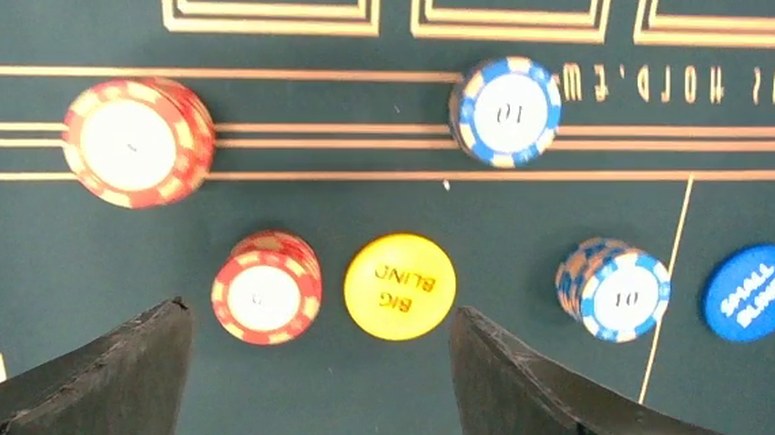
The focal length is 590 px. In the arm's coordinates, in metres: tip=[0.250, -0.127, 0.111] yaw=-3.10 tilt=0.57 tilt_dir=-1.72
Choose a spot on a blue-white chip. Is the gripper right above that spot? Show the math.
Blue-white chip: pixel (751, 299)
Spot straight below the gripper: (299, 211)
Offset right in the image ≈ 0.214 m
Offset up in the image ≈ -0.048 m
Image right, in the arm's axes = (cos(yaw), sin(yaw)) = (cos(-3.10), sin(-3.10)) = (-0.999, -0.042)
Image up, in the arm's axes = (-sin(yaw), cos(yaw)) = (0.042, -0.999)
Move = offset right × image right + offset up × image up = 0.214 × (-0.999, -0.042) + (-0.048) × (0.042, -0.999) = (-0.216, 0.039) m
Target = tip + move = (0.250, -0.127) + (-0.216, 0.039) = (0.034, -0.088) m
Length of the move = √((-0.216)² + 0.039²) = 0.219 m
Lined up (within 0.02 m)? 0.219 ≥ 0.02, so no
